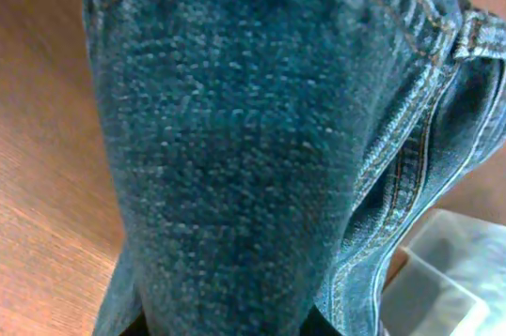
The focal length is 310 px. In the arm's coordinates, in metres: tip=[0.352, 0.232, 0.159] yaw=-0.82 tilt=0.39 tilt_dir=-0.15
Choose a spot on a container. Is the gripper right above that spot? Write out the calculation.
Container: at (458, 270)
Spot straight below the gripper: (169, 165)
Gap right in the picture: about 0.292 m
Gap up in the picture: about -0.122 m
Picture right, in the arm's axes = (cos(yaw), sin(yaw)) = (cos(-0.82), sin(-0.82)) = (0.682, -0.731)
Picture up, in the arm's axes = (-sin(yaw), cos(yaw)) = (0.731, 0.682)
Move = gap right * picture right + gap up * picture up = 0.292 * (0.682, -0.731) + (-0.122) * (0.731, 0.682) = (0.110, -0.297) m
New position = tip + move = (0.352, 0.232) + (0.110, -0.297) = (0.462, -0.065) m
Distance to move = sqrt(0.110^2 + (-0.297)^2) = 0.317 m
Lined up (within 0.02 m)? 0.317 >= 0.02, so no
